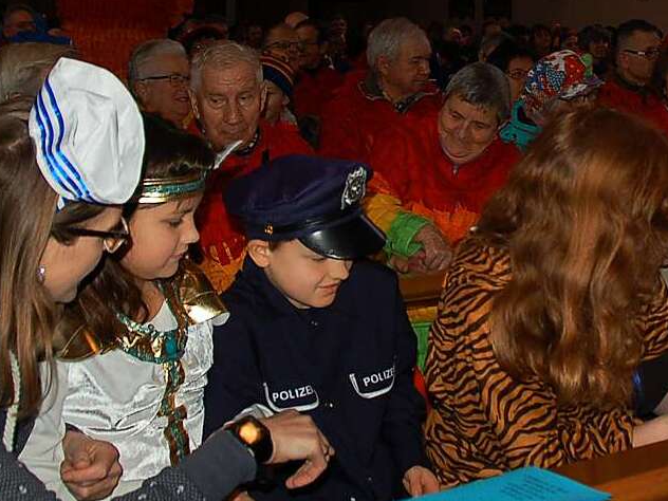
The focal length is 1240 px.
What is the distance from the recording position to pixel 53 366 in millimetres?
2132

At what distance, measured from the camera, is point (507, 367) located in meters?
2.51

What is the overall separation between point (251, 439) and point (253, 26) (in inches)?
440

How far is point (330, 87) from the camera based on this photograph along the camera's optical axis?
29.3 ft

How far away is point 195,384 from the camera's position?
2.67 m

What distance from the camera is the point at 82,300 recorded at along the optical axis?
8.19 ft

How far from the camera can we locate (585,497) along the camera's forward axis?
5.95 feet

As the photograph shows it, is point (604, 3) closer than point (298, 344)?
No

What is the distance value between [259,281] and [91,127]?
948mm

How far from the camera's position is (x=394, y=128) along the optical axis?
15.9 feet

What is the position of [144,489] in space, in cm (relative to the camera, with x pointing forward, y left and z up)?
(194, 29, -37)

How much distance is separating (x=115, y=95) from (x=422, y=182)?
290 cm

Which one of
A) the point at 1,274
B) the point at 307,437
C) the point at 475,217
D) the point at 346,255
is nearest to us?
the point at 1,274

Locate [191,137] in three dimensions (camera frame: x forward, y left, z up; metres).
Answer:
(2.46, 0.28, 0.22)

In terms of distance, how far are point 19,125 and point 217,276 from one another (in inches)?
73.9

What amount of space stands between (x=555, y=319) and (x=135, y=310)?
85 cm

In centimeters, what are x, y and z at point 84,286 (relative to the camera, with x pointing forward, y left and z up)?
(253, 51, -7)

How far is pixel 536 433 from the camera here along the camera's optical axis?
2.53 m

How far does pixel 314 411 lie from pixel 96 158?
106cm

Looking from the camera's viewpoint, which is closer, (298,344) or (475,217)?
(298,344)

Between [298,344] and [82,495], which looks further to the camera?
[298,344]

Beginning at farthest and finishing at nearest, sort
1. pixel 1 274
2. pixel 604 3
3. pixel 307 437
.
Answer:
1. pixel 604 3
2. pixel 307 437
3. pixel 1 274

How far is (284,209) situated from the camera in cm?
264
